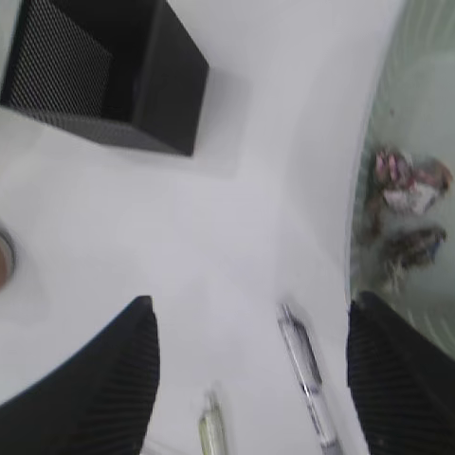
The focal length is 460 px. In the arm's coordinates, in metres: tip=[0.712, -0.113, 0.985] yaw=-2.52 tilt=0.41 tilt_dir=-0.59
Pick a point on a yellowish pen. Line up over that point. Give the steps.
Yellowish pen: at (210, 431)
Where the gripper would land: (288, 236)
Gap right in the picture ≈ -0.050 m
Gap up in the picture ≈ -0.127 m
Picture right, in the arm's axes = (cos(yaw), sin(yaw)) = (cos(-2.52), sin(-2.52)) = (-0.813, -0.582)
Picture up, in the arm's axes = (-sin(yaw), cos(yaw)) = (0.582, -0.813)
Move = gap right × picture right + gap up × picture up = -0.050 × (-0.813, -0.582) + (-0.127) × (0.582, -0.813) = (-0.033, 0.132) m
Target = tip + move = (0.712, -0.113) + (-0.033, 0.132) = (0.679, 0.019) m
Distance to move = √((-0.033)² + 0.132²) = 0.136 m
Already lined up (within 0.02 m)? 0.136 ≥ 0.02, so no
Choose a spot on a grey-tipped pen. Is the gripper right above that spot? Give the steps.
Grey-tipped pen: at (308, 379)
Where the gripper would land: (288, 236)
Gap right in the picture ≈ 0.014 m
Gap up in the picture ≈ -0.091 m
Picture right, in the arm's axes = (cos(yaw), sin(yaw)) = (cos(-2.52), sin(-2.52)) = (-0.813, -0.582)
Picture up, in the arm's axes = (-sin(yaw), cos(yaw)) = (0.582, -0.813)
Move = gap right × picture right + gap up × picture up = 0.014 × (-0.813, -0.582) + (-0.091) × (0.582, -0.813) = (-0.064, 0.066) m
Target = tip + move = (0.712, -0.113) + (-0.064, 0.066) = (0.648, -0.047) m
Distance to move = √((-0.064)² + 0.066²) = 0.092 m
Lined up (within 0.02 m)? 0.092 ≥ 0.02, so no
